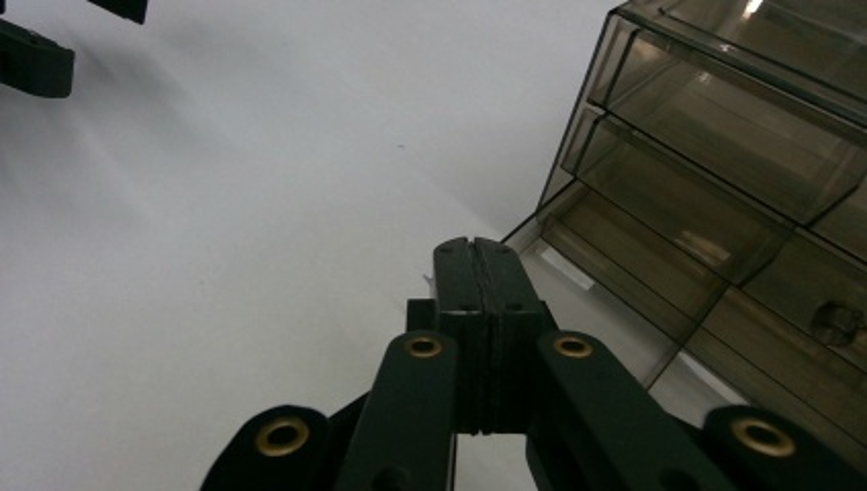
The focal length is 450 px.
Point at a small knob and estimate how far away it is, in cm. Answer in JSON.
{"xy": [833, 324], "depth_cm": 13.1}
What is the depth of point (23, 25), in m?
0.303
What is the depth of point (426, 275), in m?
0.200
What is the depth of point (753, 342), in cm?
16.0
